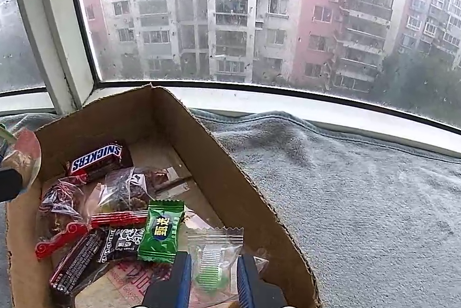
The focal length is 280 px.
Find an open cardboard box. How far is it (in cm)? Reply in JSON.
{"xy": [253, 195], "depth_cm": 17.9}
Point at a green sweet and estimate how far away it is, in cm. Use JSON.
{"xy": [211, 266], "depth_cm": 14.5}
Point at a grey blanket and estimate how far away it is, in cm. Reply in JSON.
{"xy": [409, 231], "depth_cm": 22.0}
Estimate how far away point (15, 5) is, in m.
0.250
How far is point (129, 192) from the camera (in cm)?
20.0
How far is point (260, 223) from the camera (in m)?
0.179
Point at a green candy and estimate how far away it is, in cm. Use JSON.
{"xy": [160, 231], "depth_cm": 17.2}
